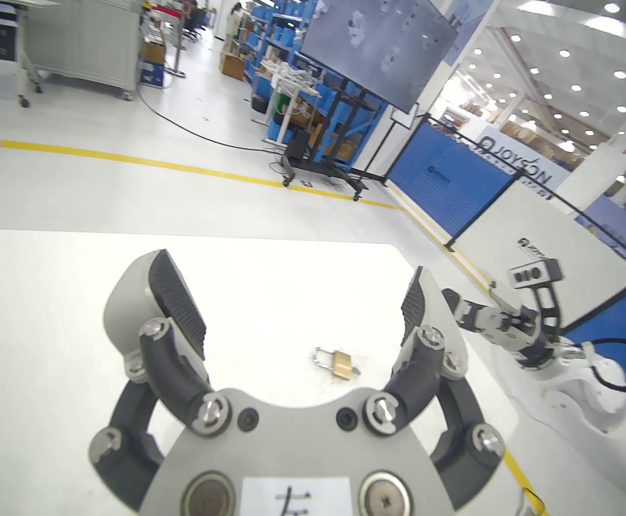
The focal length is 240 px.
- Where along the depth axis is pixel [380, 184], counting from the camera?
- 3.59 metres.
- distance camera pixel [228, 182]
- 1.95 metres.
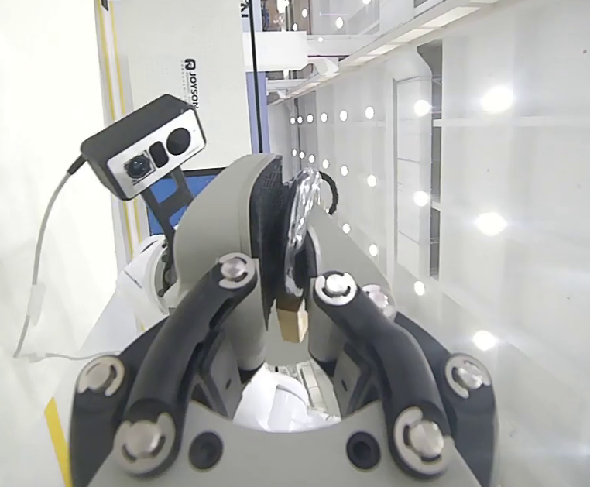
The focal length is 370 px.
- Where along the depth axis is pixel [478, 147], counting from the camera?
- 4.61 metres.
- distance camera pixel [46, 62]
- 0.39 metres.
